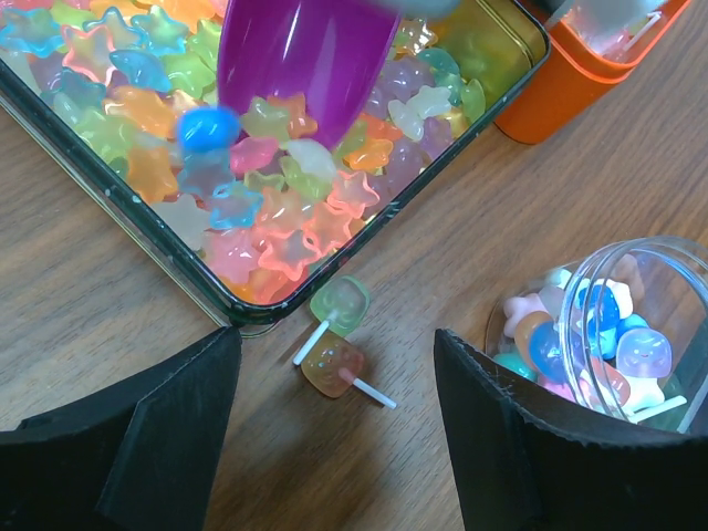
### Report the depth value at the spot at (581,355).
14.5 centimeters

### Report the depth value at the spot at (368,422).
16.8 centimeters

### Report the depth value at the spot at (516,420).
7.8 centimeters

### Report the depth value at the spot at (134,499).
7.8 centimeters

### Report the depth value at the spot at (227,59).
15.3 centimeters

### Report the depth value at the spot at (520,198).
22.1 centimeters

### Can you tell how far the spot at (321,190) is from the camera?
15.5 centimeters

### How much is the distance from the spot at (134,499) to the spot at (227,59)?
14.0 centimeters

